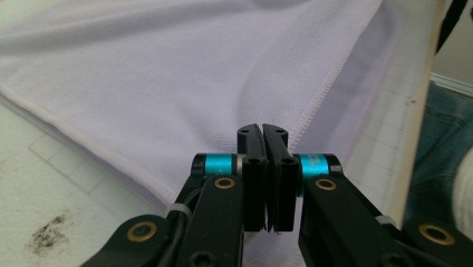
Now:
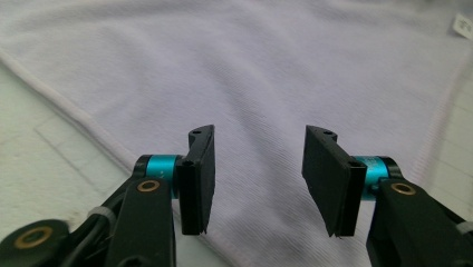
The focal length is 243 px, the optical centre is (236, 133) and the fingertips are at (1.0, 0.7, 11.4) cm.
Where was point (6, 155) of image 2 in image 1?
[6, 171]
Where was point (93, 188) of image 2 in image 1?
[79, 189]
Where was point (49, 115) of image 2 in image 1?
[40, 134]
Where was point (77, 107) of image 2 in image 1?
[66, 123]
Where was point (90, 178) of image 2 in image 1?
[77, 182]
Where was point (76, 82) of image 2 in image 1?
[66, 101]
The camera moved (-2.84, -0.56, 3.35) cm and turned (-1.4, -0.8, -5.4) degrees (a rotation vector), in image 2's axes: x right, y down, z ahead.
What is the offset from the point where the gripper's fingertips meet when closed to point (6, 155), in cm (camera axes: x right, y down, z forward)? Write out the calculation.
In image 1: (6, 171)
Lens distortion: small, but the shift is too small to rely on once the turn is undone
Depth by eye ≈ 14.1 cm
Right of the camera ≈ -13.5 cm
Down from the camera ≈ 1.3 cm
Offset = (right, down, depth) - fingertips = (-13.5, 1.3, 14.1) - (1.0, 0.7, 11.4) = (-14.5, 0.6, 2.7) cm
Between the fingers? no
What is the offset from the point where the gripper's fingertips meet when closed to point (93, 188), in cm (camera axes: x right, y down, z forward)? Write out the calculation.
In image 1: (79, 189)
Lens distortion: small
With the camera's turn undone = (79, 189) rotated by (1.4, 0.8, 5.4) degrees = (80, 168)
Shift in y = 168 - 188 = -20 px
Pixels from centre = 168 - 133 = 35 px
Depth = (focal length * move down - pixels from centre * move ahead) / shift = (243 * (-0.56) - 35 * 3.35) / (-20) = (-136.08 - 117.25) / (-20) = -253.33 / (-20) = 12.7 cm
Right of the camera = (x - centre x) * depth / focal length = (93 - 236) * 12.7 / 243 = -7.5 cm
Down from the camera = (y - centre y) * depth / focal length = (188 - 133) * 12.7 / 243 = 2.9 cm
Offset = (right, down, depth) - fingertips = (-7.5, 2.9, 12.7) - (1.0, 0.7, 11.4) = (-8.5, 2.2, 1.3) cm
Between the fingers? no
